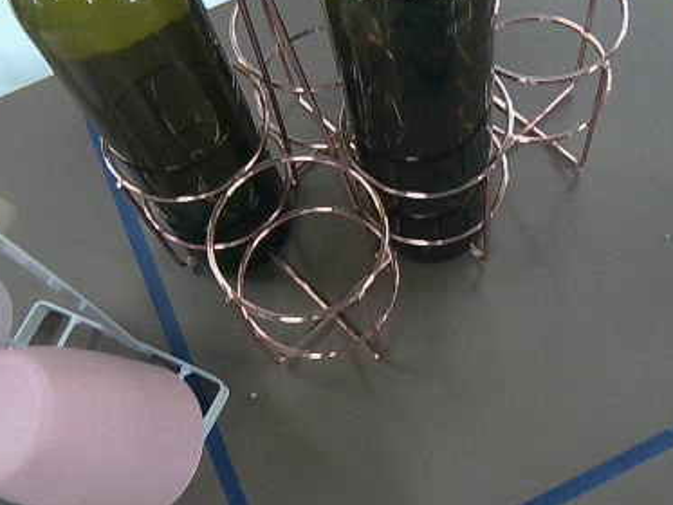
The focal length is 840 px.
Pixel (356,352) from pixel (636,51), distance? (Unit: centimetres)
Answer: 27.3 cm.
Who's farther from the camera here, pixel (556,67) or pixel (504,466)?
Answer: Pixel (556,67).
what depth is pixel (356,352) at
(Unit: centimetres)
Answer: 49.1 cm.
Estimate the distance from the camera to pixel (636,51). (Unit: centimetres)
Answer: 54.5 cm.
If I drew a straight line from pixel (556,67) to pixel (515,134), how long would it be? (Unit: centimetres)
Answer: 6.0 cm.
From this vantage point, how far off is pixel (397,348)? (Unit: centimetres)
Answer: 48.8 cm.
